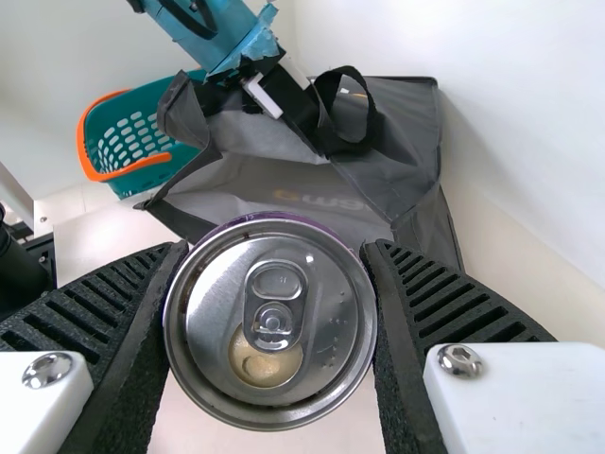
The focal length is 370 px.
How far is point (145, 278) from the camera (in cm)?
9.6
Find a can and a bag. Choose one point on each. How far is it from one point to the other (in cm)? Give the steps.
Can: at (269, 322), depth ≈ 9.0 cm
Bag: at (360, 172), depth ≈ 27.7 cm
Gap across the image ≈ 8.1 cm
Depth gap = 27.7 − 9.0 = 18.7 cm
Distance = √(gap across the image² + depth gap²) = √(8.1² + 18.7²) = 20.4 cm
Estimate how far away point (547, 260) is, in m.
0.47
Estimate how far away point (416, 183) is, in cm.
27.1
